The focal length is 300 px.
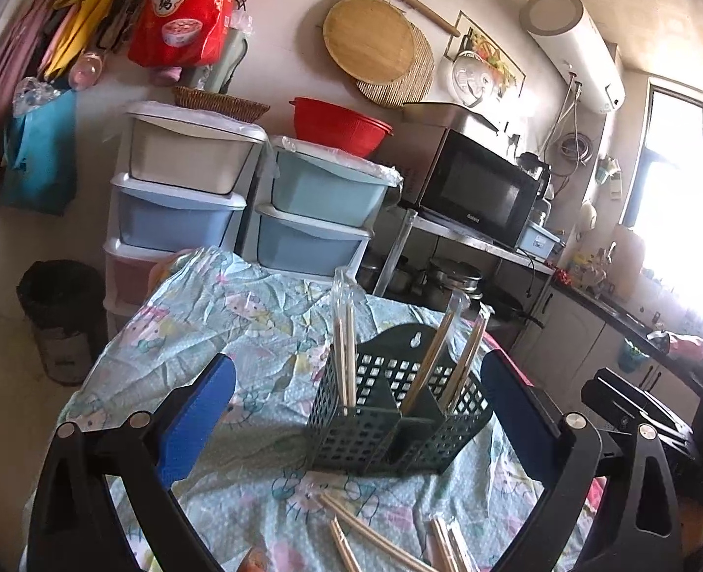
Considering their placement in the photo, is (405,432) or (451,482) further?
(451,482)

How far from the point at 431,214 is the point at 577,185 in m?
1.46

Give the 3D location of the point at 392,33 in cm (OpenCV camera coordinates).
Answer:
(14.7, -91.7, 81.1)

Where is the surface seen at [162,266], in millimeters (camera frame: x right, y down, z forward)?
(-403, -39, 554)

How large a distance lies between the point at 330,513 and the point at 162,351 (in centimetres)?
27.9

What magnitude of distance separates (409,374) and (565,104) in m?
1.92

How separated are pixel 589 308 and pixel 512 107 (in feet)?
3.79

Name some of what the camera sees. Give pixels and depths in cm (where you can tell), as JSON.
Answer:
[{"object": "black bin", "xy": [59, 316]}, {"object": "light blue cartoon cloth", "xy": [207, 330], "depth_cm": 40.8}, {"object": "dark green perforated utensil basket", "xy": [379, 434], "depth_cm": 26.2}]

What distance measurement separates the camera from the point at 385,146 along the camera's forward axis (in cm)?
102.8

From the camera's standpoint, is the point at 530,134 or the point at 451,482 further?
the point at 530,134

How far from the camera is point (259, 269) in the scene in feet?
2.15

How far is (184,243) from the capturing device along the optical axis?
25.15 inches

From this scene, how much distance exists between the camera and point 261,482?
236 mm

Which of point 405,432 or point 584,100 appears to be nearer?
point 405,432

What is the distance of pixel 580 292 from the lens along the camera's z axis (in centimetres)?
132.9

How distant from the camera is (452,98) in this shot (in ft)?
3.58

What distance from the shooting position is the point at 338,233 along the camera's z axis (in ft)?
2.53

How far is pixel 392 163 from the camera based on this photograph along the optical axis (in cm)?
97.7
